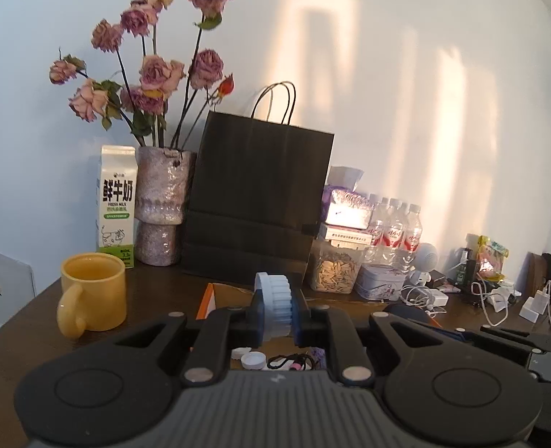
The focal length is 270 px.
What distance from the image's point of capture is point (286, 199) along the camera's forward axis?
52.3 cm

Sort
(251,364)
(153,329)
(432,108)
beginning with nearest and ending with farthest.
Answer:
1. (153,329)
2. (251,364)
3. (432,108)

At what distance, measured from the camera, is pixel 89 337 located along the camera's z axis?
0.263 meters

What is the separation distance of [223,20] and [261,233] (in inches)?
21.03

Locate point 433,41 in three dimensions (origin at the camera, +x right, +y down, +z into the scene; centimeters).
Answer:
(48.2, -56.5, 58.5)

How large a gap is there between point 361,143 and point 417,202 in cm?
23.4

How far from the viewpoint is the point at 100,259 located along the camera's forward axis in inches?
13.20

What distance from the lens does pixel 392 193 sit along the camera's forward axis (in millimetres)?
666

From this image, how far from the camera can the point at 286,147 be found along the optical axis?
507mm

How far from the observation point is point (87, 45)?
48.6 centimetres

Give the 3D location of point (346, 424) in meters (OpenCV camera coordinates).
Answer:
(0.014, 0.039, 0.041)

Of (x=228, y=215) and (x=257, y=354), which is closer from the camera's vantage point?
(x=257, y=354)

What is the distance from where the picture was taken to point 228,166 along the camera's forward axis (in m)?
0.504

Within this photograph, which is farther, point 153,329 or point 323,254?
point 323,254

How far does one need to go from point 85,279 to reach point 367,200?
0.518 meters

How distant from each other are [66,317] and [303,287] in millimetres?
455

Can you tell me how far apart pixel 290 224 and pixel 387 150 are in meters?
0.342

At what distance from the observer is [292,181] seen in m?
0.517

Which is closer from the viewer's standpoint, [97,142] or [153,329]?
[153,329]

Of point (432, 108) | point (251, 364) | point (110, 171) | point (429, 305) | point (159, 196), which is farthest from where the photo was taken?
point (432, 108)

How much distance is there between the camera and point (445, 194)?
27.03 inches

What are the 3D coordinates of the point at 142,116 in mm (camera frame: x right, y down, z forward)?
(-259, -211, 451)

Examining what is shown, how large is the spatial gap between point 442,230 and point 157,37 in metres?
0.958
